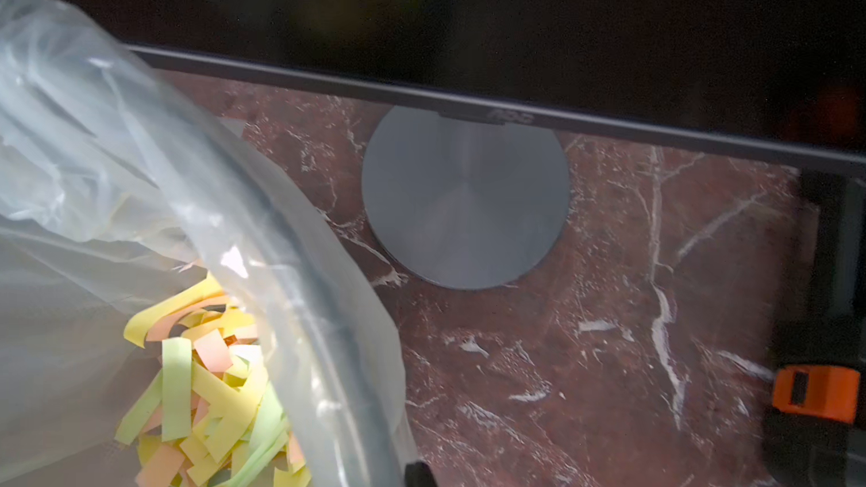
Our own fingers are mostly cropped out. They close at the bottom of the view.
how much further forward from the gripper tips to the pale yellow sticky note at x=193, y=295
14.0 centimetres.
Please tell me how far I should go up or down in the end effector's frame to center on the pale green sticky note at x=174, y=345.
5.9 centimetres down.
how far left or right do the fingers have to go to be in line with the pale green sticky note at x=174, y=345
12.8 centimetres left.
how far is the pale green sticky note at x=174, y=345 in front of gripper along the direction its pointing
12.3 centimetres.
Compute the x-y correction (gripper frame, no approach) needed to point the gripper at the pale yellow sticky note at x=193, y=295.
11.9 centimetres left; 3.7 centimetres down.
